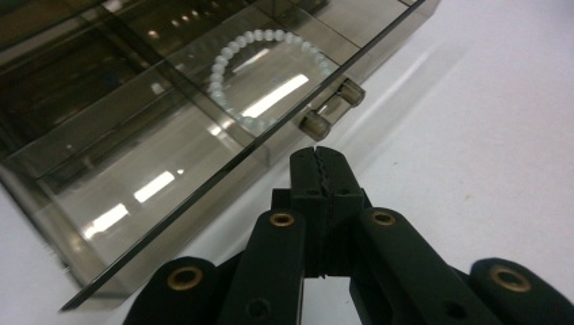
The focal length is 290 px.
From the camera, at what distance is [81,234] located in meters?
0.146

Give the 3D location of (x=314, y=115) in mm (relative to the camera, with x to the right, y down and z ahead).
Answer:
(12, -20, 124)

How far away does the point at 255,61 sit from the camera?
0.206 m

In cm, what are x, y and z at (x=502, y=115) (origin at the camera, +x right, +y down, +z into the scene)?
(12.9, -2.8, 17.4)

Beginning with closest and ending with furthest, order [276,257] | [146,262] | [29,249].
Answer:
[276,257], [146,262], [29,249]

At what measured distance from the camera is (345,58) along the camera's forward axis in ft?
0.671

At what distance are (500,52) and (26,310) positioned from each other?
1.011ft

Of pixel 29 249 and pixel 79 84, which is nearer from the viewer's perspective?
pixel 29 249

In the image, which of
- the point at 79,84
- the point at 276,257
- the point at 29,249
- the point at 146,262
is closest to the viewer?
the point at 276,257

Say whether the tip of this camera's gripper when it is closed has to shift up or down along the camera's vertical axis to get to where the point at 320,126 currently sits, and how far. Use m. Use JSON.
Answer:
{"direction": "up", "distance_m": 0.023}

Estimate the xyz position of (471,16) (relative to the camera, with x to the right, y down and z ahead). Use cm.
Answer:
(14.1, -11.2, 22.3)

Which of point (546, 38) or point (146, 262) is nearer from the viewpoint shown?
point (146, 262)

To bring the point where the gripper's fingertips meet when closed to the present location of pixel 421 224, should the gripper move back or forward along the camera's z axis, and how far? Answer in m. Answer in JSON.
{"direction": "forward", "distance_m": 0.029}

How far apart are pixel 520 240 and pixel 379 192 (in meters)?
0.067

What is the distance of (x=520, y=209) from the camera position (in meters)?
0.145

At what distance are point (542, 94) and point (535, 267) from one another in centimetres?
11.4

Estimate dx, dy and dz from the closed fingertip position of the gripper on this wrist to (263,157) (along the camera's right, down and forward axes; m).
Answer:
(-0.019, -0.010, 0.007)

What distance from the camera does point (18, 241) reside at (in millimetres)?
145

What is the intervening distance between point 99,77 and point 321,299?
0.193 meters

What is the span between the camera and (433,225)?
0.142 metres

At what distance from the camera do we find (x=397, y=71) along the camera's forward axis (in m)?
0.197

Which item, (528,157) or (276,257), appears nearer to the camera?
(276,257)

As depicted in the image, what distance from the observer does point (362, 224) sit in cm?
7.0

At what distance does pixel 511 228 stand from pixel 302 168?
119 mm

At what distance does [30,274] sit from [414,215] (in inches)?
7.32

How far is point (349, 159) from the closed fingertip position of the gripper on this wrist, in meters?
0.056

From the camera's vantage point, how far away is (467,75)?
19.2 centimetres
